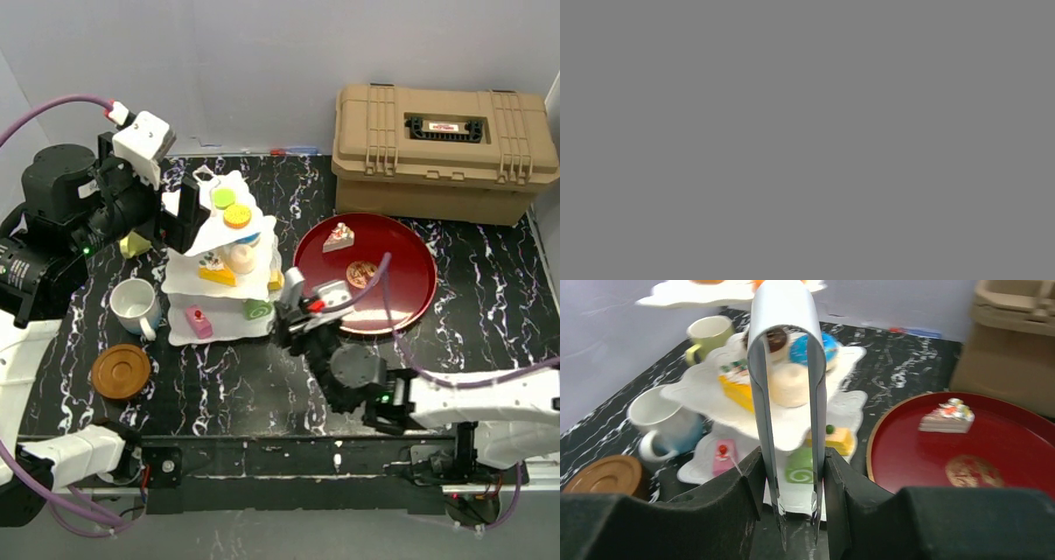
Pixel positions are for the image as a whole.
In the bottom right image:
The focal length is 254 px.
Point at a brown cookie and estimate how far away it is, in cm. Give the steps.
Pixel: (607, 475)
Edges: (578, 472), (648, 479)
Size in the image = √((648 − 578)² + (479 − 472)²) = 70 px
Real size ≈ 10.6 cm
Distance = focal length × real size / size in the image = 254 × 10.6 / 70 = 38.5 cm
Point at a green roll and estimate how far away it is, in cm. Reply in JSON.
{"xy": [799, 467], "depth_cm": 35.2}
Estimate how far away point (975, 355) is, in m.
0.389
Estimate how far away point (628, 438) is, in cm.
46.3
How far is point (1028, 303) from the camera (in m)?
0.303
